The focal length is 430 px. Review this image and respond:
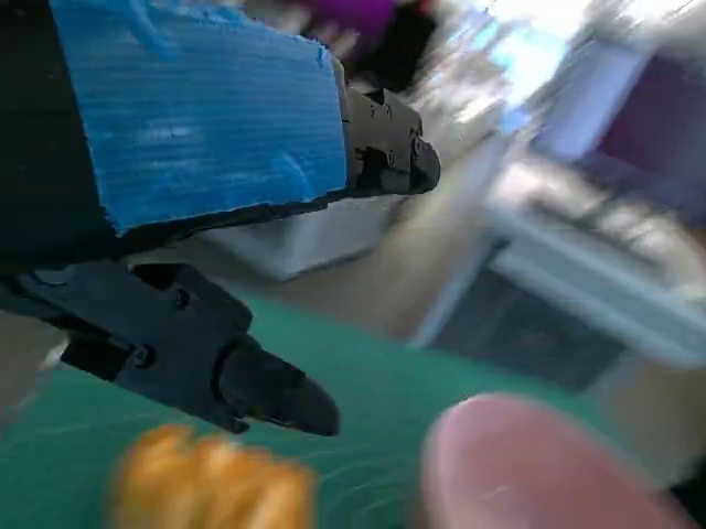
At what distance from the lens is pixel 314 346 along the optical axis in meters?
0.425

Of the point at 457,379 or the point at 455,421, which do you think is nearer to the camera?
the point at 455,421

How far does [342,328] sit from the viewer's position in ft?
1.524

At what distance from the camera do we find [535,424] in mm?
323

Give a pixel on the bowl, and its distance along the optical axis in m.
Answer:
(530, 464), 0.323 m

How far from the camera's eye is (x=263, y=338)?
406 mm

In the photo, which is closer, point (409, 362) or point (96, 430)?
point (96, 430)

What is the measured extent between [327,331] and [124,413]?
20.9 cm

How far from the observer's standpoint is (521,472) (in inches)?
12.68

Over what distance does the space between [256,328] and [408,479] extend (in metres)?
0.189

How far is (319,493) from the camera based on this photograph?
0.301m

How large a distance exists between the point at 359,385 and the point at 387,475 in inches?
3.53

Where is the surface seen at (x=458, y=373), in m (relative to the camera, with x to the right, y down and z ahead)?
(0.119, 0.118, 0.481)

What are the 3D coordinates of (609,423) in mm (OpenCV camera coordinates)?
(306, 186, 509)

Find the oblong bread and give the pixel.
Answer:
(211, 485)

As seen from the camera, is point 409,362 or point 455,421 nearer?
point 455,421

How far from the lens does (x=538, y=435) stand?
1.062ft

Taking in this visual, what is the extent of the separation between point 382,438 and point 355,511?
7.3 cm

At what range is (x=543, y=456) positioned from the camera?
12.78 inches
